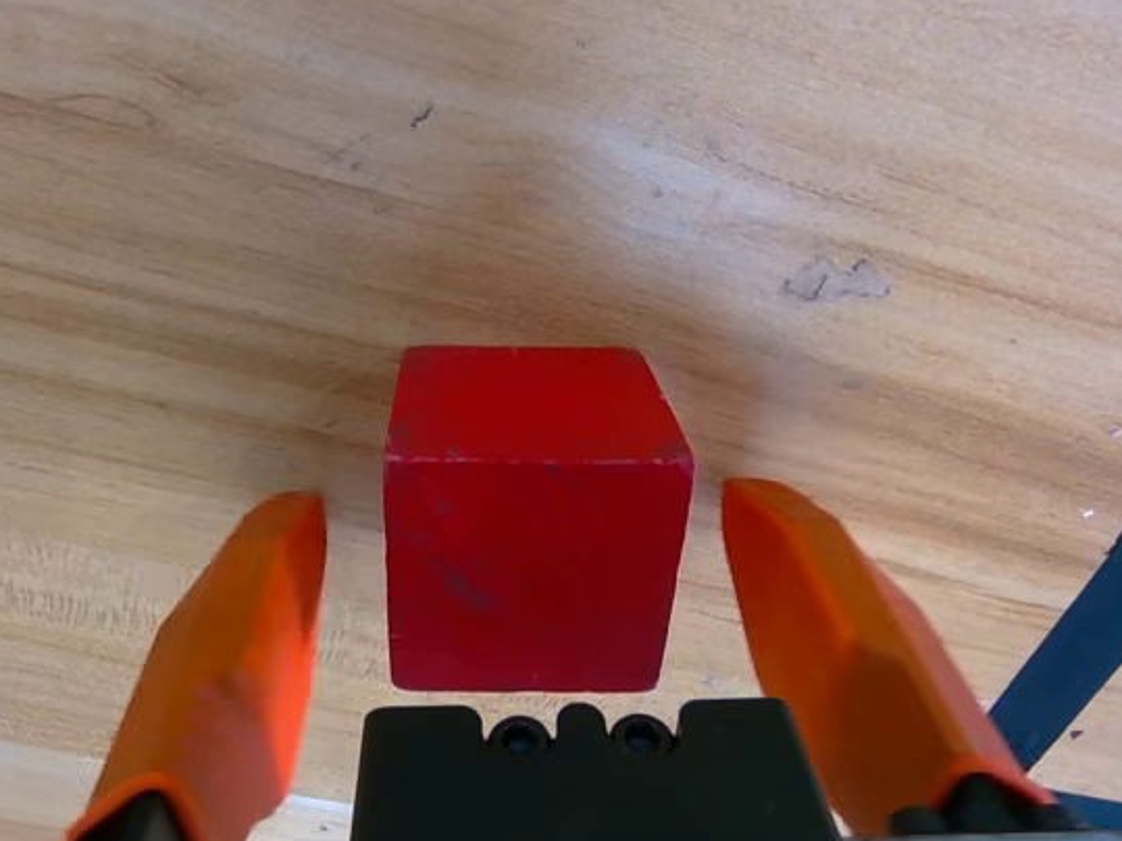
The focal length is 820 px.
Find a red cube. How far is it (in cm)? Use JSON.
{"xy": [529, 558], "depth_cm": 10.8}
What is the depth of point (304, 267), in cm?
13.2
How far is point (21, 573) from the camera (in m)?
0.16
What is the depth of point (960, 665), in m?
0.17
